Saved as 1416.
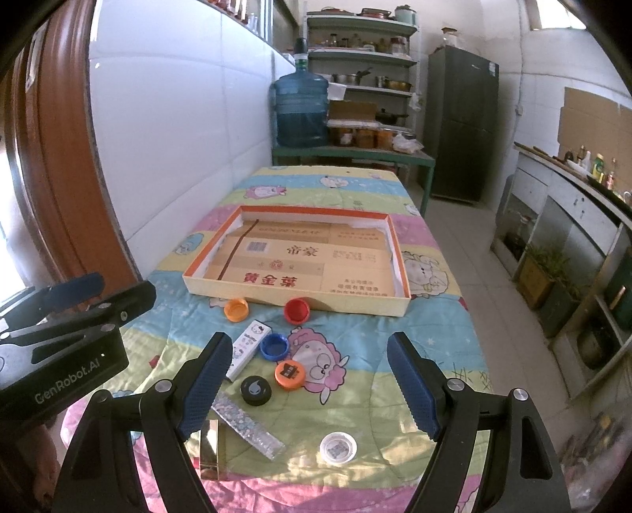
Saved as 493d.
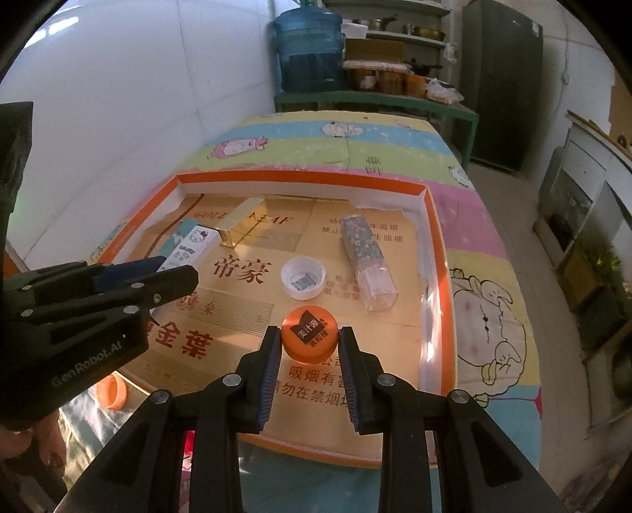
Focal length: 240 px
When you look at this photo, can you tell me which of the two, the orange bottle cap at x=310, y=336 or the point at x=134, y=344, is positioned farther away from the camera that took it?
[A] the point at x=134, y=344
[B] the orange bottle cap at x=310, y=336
B
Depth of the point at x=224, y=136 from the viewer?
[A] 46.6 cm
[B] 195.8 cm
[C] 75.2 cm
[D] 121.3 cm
A
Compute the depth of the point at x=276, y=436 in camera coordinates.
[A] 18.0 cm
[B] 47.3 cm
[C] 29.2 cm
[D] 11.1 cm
D
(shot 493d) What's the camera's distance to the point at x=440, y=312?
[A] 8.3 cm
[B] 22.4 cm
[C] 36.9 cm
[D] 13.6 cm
D
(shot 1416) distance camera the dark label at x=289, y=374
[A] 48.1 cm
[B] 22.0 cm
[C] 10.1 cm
B
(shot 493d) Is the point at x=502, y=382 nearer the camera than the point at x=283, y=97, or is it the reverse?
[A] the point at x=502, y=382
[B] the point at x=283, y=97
A
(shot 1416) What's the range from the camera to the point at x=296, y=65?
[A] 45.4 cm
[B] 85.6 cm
B
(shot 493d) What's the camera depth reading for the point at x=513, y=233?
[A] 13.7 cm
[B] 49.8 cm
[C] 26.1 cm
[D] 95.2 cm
D
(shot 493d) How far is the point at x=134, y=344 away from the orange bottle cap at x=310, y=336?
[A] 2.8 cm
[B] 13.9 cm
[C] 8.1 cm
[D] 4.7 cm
C
